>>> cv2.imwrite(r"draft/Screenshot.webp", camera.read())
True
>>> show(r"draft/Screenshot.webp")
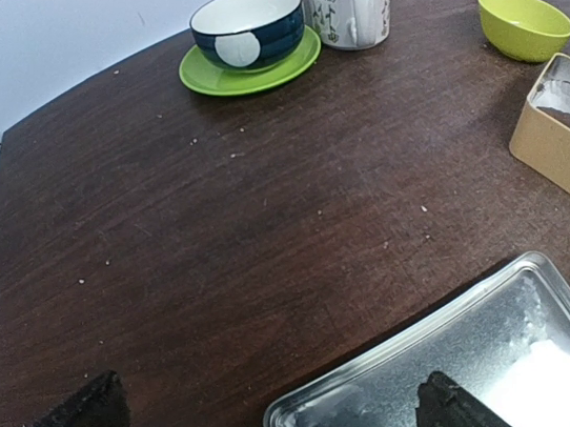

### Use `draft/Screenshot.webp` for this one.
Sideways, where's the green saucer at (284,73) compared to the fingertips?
right: 1.1 cm

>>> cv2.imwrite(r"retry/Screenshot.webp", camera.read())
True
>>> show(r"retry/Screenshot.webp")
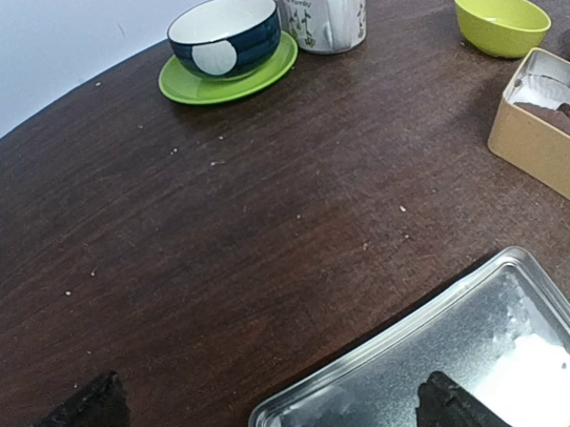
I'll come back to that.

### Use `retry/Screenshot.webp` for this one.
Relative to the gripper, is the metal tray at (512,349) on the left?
no

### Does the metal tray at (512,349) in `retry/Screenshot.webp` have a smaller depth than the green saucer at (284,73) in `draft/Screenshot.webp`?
yes

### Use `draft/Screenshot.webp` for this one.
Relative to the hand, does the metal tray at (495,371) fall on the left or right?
right

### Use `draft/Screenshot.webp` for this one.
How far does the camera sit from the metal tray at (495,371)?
approximately 15.3 cm

